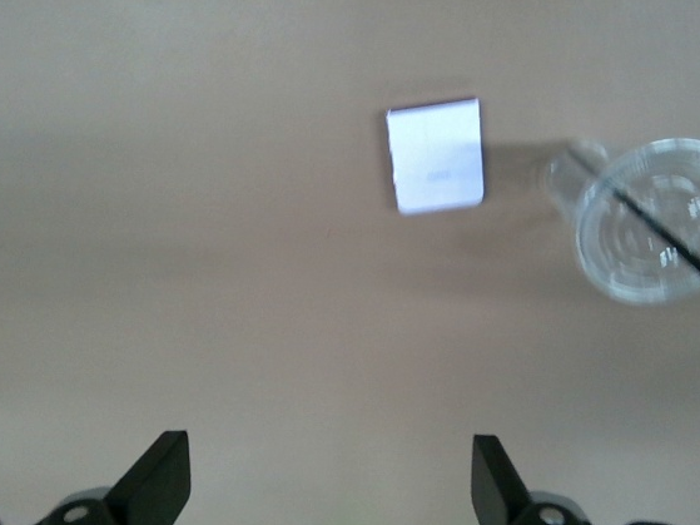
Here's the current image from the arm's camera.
(1) What's the distance from my viewpoint to pixel [357, 150]?
Solution: 16.5 inches
(2) distance from camera to pixel [366, 441]?
Solution: 21.2 inches
(3) What's the range from the camera to pixel [570, 437]?
Solution: 20.4 inches
(4) Pixel [109, 520] is how far from the camera?
Solution: 4.3 inches
